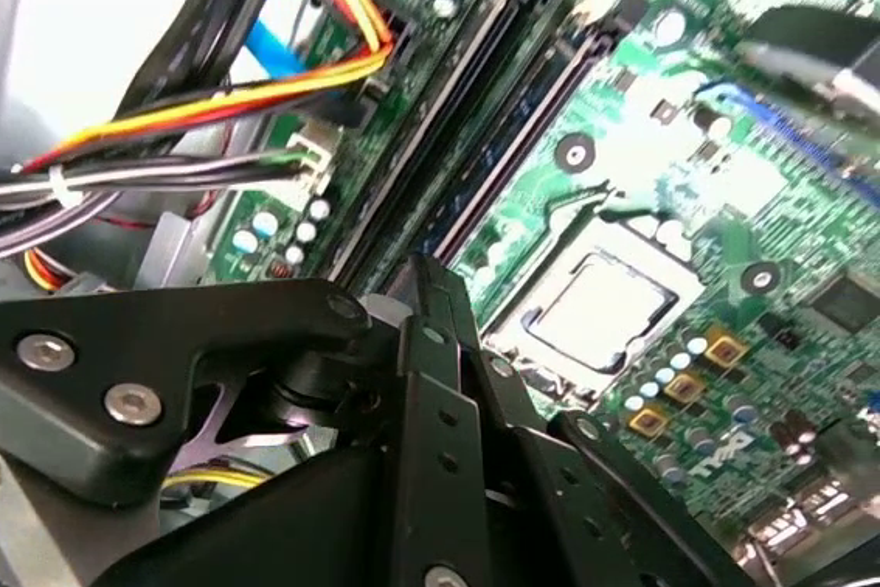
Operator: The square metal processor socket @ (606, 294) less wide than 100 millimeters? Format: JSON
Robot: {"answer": true}
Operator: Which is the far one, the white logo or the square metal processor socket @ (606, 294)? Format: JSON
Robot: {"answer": "white logo"}
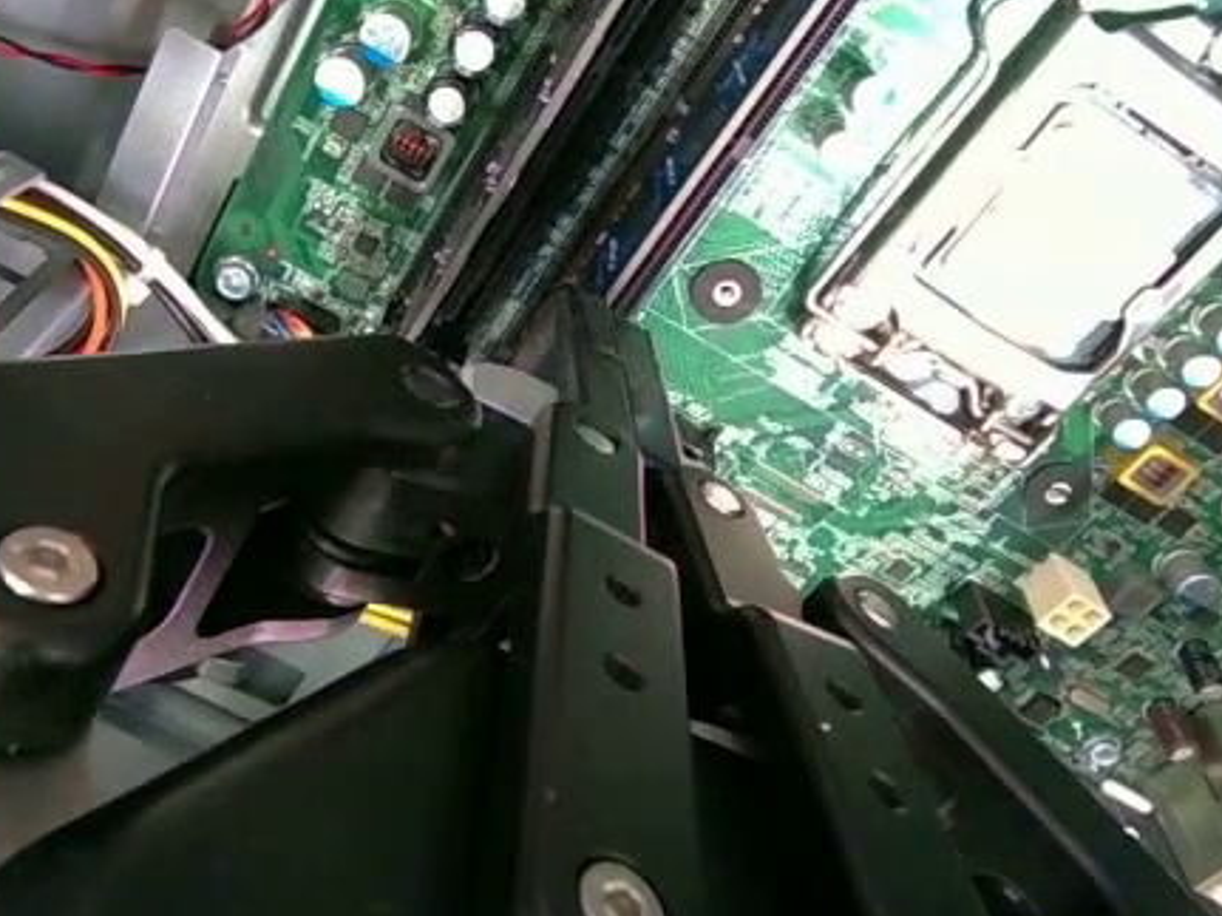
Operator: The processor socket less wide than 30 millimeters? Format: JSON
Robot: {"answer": false}
